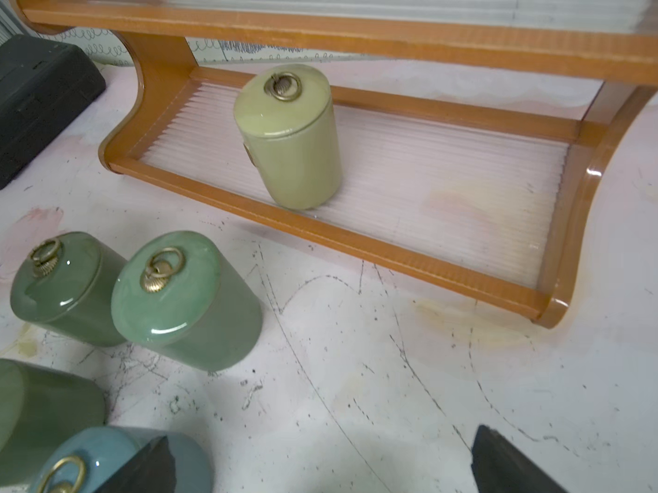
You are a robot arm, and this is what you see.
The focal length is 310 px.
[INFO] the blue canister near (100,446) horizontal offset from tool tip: Left by 5 inches.
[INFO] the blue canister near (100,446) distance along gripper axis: 2 inches.
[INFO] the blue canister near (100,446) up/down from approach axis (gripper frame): Down by 3 inches.
